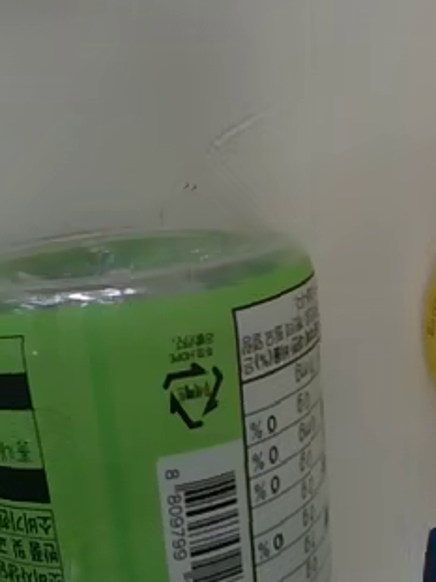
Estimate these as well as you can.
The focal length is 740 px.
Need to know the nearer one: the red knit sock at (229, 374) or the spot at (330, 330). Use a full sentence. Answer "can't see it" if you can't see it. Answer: can't see it
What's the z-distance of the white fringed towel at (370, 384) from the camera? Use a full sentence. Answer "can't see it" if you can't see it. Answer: can't see it
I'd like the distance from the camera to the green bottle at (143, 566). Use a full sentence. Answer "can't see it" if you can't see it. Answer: The camera sees the green bottle at (143, 566) at a depth of 3.7 inches.
